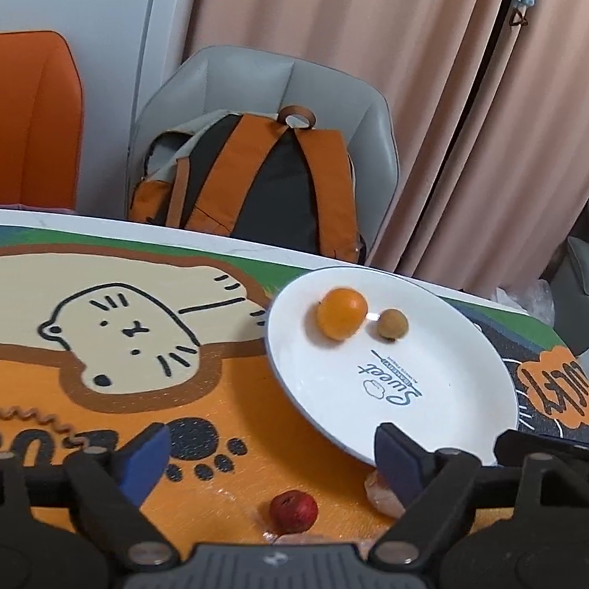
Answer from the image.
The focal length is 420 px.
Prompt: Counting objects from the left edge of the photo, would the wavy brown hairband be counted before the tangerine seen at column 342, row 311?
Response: Yes

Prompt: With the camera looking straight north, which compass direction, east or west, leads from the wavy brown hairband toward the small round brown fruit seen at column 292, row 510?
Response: East

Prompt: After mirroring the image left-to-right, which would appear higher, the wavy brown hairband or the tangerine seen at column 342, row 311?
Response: The tangerine

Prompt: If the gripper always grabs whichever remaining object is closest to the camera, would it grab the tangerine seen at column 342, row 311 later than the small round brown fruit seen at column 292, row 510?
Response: Yes

